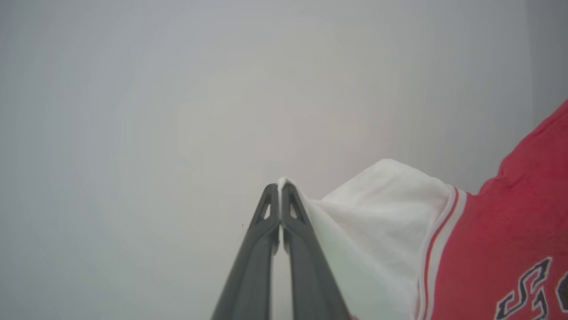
What's the z-distance of point (x=188, y=41) from the camera?
390 mm
What's the z-distance of point (x=123, y=79) from the camera?
374 mm
What's the z-distance of point (x=195, y=102) from the camera?
393 mm
What's the z-distance of point (x=215, y=127) from the camera?
398 mm
What's the z-distance of point (x=136, y=141) from the camera?
378 mm
What's the z-distance of point (x=319, y=113) from the camera?
428 mm
